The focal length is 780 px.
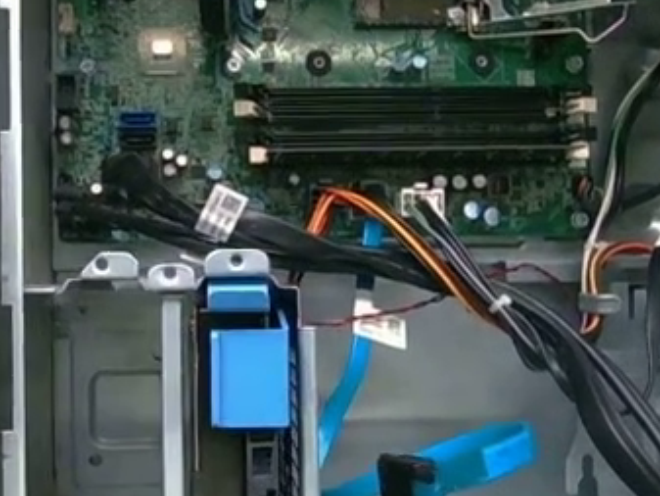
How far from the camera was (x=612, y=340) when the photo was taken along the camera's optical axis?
0.34 m

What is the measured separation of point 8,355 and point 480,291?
181 millimetres

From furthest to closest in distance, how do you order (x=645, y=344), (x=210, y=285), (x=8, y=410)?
1. (x=645, y=344)
2. (x=210, y=285)
3. (x=8, y=410)

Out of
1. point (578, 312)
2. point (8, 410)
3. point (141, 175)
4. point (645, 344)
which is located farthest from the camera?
point (578, 312)

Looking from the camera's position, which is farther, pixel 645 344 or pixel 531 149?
pixel 531 149

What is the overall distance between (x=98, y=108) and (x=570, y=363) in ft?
0.73

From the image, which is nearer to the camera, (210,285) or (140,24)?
(210,285)

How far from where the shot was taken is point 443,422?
0.38 metres

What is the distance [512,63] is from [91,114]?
0.635ft

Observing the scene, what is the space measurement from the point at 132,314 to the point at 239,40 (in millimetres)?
135

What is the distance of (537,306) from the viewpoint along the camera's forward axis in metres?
0.31

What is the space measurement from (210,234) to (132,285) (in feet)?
0.25

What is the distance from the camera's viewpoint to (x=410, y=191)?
1.105ft

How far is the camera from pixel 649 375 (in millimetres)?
297

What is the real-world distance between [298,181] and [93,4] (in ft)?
0.40

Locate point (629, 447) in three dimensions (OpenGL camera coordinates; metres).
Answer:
(0.095, -0.064, -0.262)

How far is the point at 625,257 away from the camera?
338mm

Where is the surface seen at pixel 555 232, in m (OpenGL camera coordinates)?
(0.102, 0.007, -0.371)

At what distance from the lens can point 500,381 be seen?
38.2cm

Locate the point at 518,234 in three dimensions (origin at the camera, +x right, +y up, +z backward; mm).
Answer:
(85, 6, -368)

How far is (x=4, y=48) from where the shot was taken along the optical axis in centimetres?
19.0

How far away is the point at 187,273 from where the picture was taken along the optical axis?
20.5cm

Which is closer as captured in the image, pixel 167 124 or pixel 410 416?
pixel 167 124
